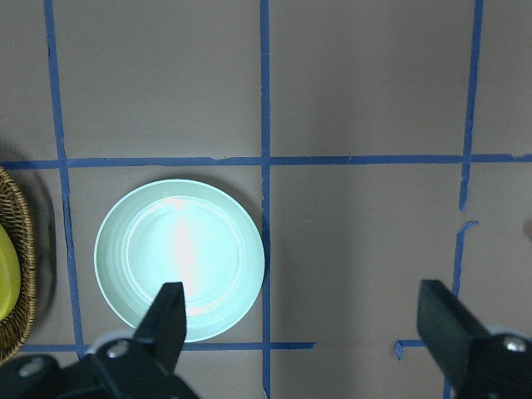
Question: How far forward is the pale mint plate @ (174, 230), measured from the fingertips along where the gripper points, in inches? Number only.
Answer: 11.7

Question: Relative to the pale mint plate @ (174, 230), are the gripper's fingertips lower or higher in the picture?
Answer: lower

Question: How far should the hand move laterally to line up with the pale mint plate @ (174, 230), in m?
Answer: 0.135 left

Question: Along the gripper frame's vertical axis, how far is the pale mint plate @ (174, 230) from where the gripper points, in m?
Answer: 0.063 down

